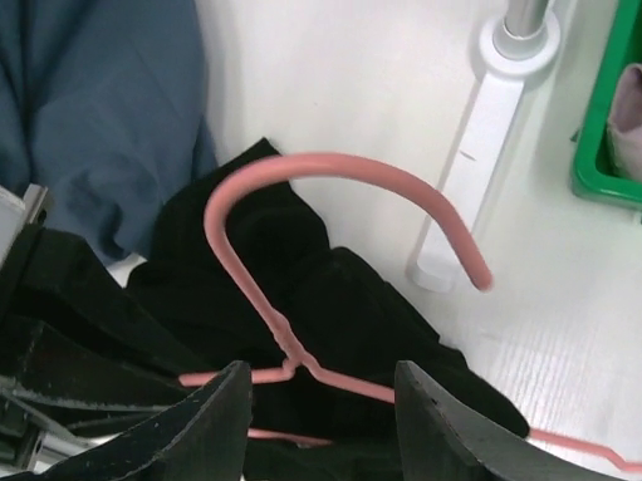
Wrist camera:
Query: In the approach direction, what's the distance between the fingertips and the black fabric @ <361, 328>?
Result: Around 0.111 m to go.
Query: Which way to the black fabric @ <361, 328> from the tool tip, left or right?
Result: My answer: right.
